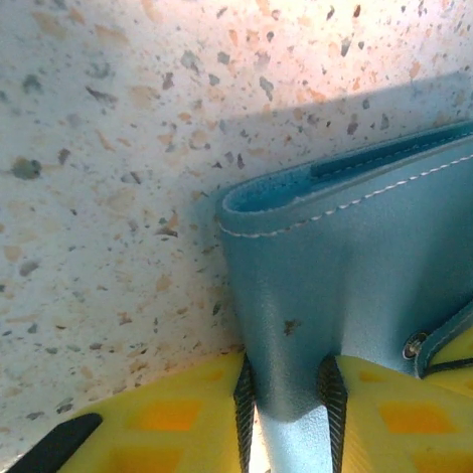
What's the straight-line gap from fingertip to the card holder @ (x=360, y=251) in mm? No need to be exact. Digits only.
36
